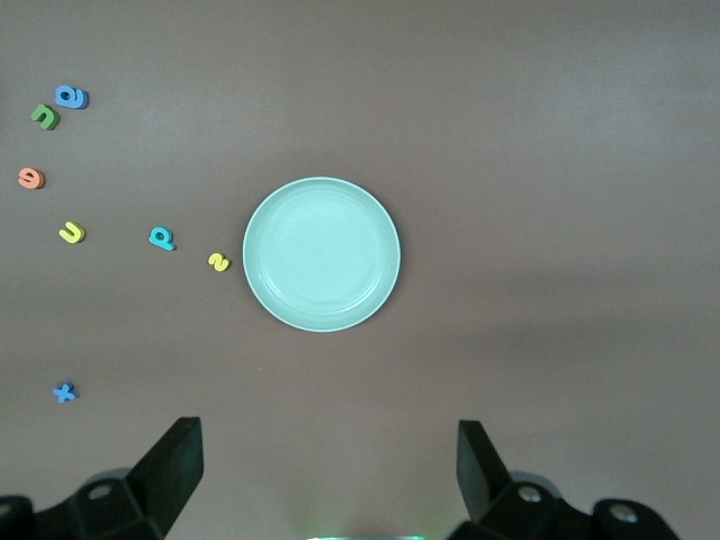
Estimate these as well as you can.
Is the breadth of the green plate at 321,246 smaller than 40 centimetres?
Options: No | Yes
Yes
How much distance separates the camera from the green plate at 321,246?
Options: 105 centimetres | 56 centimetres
56 centimetres
